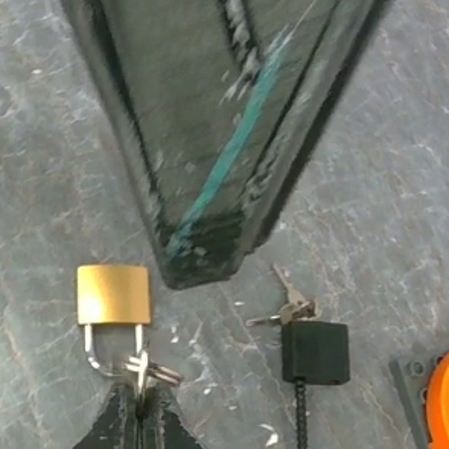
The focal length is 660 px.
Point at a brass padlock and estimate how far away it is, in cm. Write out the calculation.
Position in the image: (113, 288)
Endpoints: (78, 321), (149, 321)
Apparent size = 149 − 78 = 71 px
Real size ≈ 3.6 cm
Distance = focal length × real size / apparent size = 660 × 3.6 / 71 = 33.5 cm
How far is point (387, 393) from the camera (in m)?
0.366
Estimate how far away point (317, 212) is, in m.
0.393
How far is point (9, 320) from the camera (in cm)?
32.9
